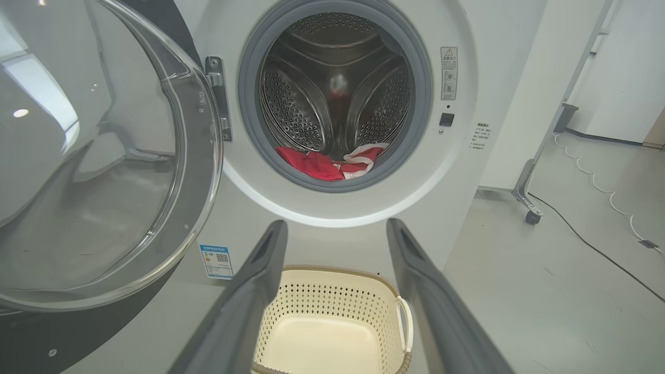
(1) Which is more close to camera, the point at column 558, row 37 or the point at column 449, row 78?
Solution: For the point at column 558, row 37 versus the point at column 449, row 78, closer to the camera is the point at column 449, row 78.
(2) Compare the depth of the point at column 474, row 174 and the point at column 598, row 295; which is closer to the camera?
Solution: Measured from the camera, the closer of the point at column 474, row 174 and the point at column 598, row 295 is the point at column 474, row 174.
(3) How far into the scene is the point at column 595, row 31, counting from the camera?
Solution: The point at column 595, row 31 lies at roughly 732 millimeters from the camera.
